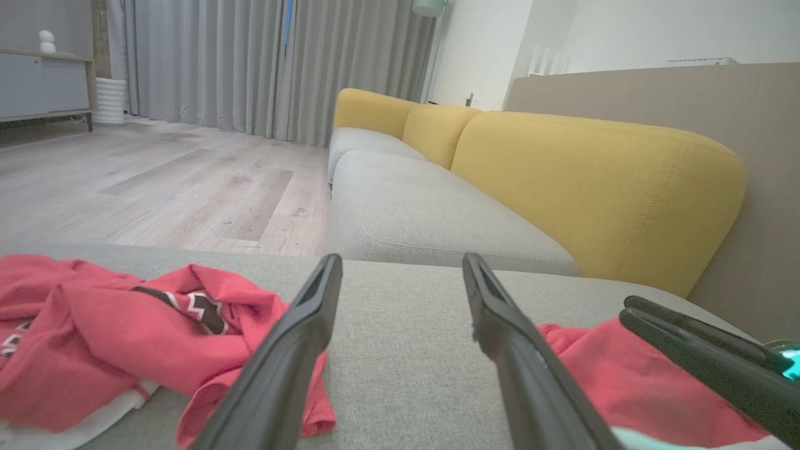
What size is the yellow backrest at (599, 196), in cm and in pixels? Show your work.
Physical size ≈ 109.7 cm
Edges: (452, 165), (731, 224)
Size in pixels = sqrt((731 - 452)^2 + (224 - 165)^2) = 285 px
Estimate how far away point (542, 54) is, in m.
1.663
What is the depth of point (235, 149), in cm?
247.0
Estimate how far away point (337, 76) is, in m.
3.170
